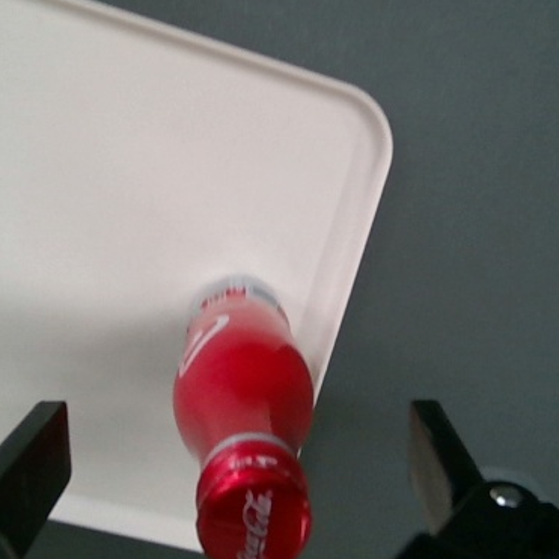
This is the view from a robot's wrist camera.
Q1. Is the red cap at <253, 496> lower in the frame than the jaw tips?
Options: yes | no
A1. yes

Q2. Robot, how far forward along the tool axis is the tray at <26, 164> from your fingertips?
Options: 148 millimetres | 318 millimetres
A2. 148 millimetres

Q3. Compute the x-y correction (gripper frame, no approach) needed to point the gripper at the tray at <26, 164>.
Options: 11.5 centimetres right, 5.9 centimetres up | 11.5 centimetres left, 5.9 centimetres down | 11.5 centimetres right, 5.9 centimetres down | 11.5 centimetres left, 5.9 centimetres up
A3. 11.5 centimetres left, 5.9 centimetres up

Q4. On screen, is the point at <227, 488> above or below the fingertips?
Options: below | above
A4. below

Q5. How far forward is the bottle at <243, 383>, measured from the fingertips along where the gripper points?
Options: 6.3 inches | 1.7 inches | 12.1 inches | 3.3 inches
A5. 1.7 inches

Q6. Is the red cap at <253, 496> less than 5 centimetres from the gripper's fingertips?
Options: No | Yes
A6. Yes

